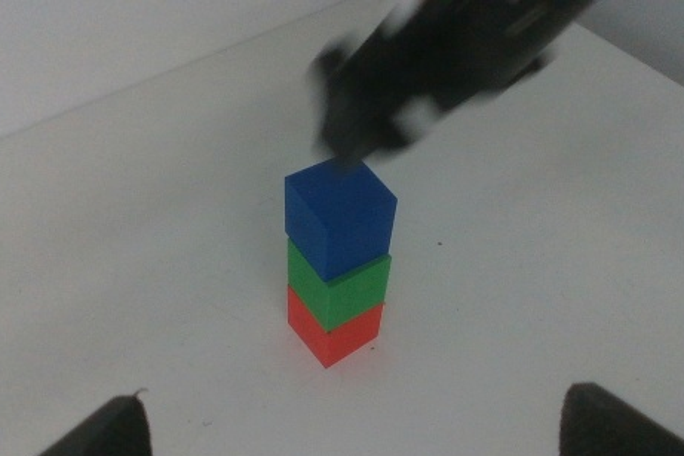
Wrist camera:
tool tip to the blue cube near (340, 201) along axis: 29.1 centimeters
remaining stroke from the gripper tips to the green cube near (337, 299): 30.2 centimeters
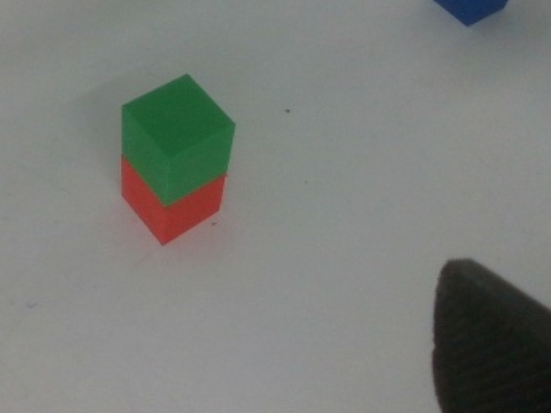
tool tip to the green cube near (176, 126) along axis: 30.9 centimeters
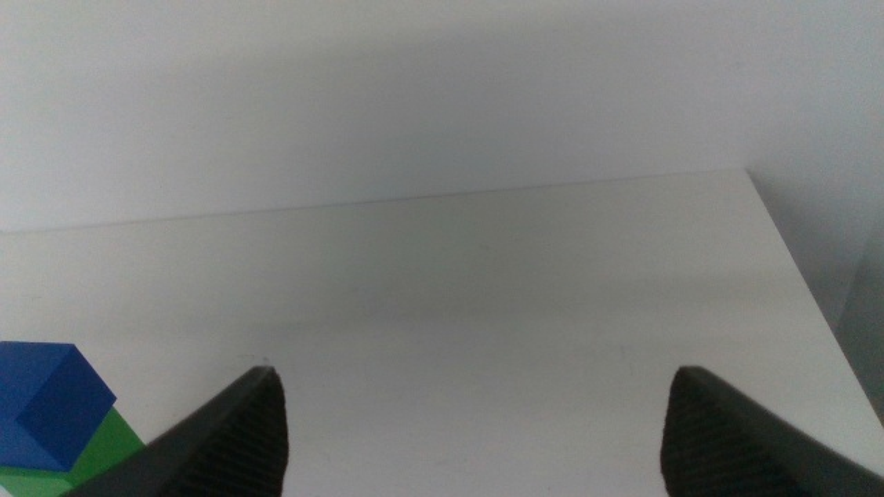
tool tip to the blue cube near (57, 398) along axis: 18.4 centimeters
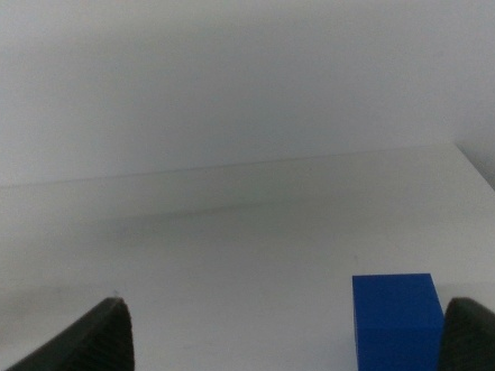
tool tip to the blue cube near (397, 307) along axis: 16.0 centimeters
